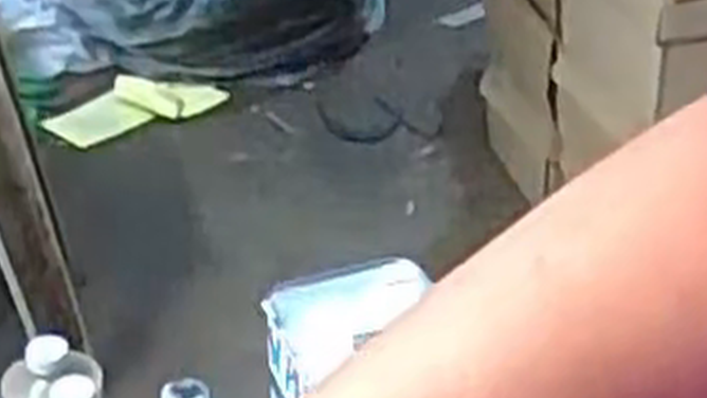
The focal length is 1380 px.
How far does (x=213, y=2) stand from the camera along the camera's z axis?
155.0cm

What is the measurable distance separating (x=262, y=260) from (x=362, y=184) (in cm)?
16.5

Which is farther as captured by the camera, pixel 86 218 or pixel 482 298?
pixel 86 218

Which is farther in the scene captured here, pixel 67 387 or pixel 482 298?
pixel 67 387

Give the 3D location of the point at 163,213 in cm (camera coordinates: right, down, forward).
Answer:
(-18.3, 1.4, 133.3)

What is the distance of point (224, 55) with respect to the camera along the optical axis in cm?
159.7

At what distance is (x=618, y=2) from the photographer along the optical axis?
1.15 metres

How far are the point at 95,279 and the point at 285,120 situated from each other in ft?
1.21

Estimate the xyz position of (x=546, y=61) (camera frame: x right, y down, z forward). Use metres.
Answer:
(0.171, -0.123, 1.287)

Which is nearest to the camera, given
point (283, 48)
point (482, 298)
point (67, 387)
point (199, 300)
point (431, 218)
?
point (482, 298)

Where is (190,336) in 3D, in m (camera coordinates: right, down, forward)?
(-0.147, 0.125, 1.248)

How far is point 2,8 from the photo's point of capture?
161.9 centimetres

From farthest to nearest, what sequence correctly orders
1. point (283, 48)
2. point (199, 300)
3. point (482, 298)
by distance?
point (283, 48) → point (199, 300) → point (482, 298)

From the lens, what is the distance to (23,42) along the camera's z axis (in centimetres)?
161.6

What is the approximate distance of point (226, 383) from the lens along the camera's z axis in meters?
1.24

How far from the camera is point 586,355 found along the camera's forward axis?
1.004ft

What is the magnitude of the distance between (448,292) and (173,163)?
1.09 meters

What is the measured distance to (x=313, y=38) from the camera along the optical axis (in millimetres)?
1630

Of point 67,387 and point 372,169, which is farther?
point 372,169

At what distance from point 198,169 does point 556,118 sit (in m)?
0.36

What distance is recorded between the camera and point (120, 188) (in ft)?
4.39

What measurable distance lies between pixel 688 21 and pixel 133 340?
529 mm

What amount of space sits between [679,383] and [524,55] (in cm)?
103.3
